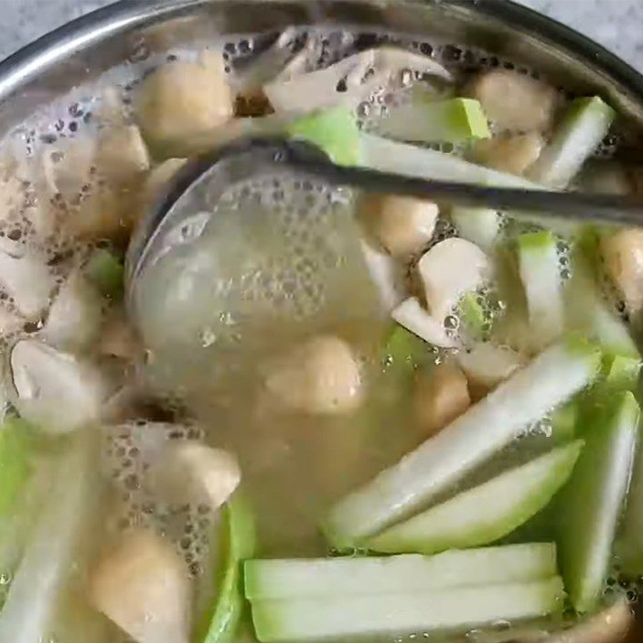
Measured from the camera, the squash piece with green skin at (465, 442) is 40.0 cm away.
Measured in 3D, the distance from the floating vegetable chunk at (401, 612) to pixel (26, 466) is 9.6 cm.
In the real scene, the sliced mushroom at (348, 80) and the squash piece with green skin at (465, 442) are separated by 10.0 cm, point to point.
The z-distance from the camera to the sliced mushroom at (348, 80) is 43.8 cm.
